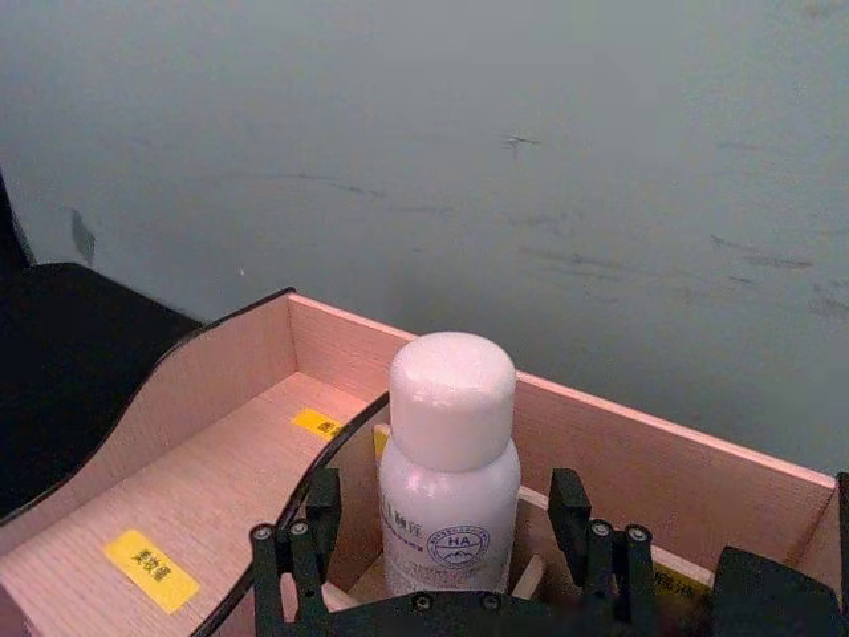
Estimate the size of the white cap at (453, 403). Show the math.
Real size ≈ 3.9 cm
Endpoints: (453, 332), (453, 470)
Apparent size = 470 − 332 = 138 px
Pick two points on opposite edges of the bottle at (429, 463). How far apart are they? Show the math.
Real size ≈ 4.1 cm
Endpoints: (380, 465), (518, 460)
Apparent size = √((518 − 380)² + (465 − 460)²) = 138 px
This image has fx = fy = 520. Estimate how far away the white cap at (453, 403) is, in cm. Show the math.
Distance from the camera = focal length × real size ÷ apparent size = 520 × 3.9 ÷ 138 = 14.7 cm
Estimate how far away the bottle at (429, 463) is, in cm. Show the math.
Distance from the camera = focal length × real size ÷ apparent size = 520 × 4.1 ÷ 138 = 15.4 cm
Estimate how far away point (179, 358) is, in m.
0.260
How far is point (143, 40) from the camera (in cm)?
43.5
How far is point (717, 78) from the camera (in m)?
0.215
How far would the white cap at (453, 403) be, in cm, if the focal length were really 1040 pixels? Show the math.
Distance from the camera = focal length × real size ÷ apparent size = 1040 × 3.9 ÷ 138 = 29.4 cm
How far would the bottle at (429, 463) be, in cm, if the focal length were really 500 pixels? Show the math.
Distance from the camera = focal length × real size ÷ apparent size = 500 × 4.1 ÷ 138 = 14.9 cm
